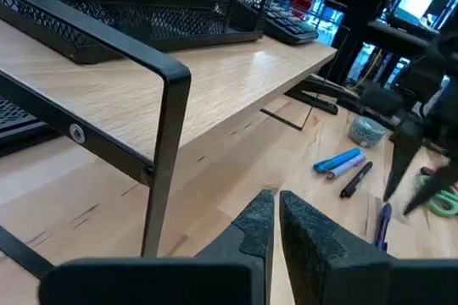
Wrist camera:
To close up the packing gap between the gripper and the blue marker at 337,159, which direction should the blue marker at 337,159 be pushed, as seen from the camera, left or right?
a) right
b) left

b

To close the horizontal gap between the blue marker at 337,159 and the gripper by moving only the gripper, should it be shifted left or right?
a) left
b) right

b

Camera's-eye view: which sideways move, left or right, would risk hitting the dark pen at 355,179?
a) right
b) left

a

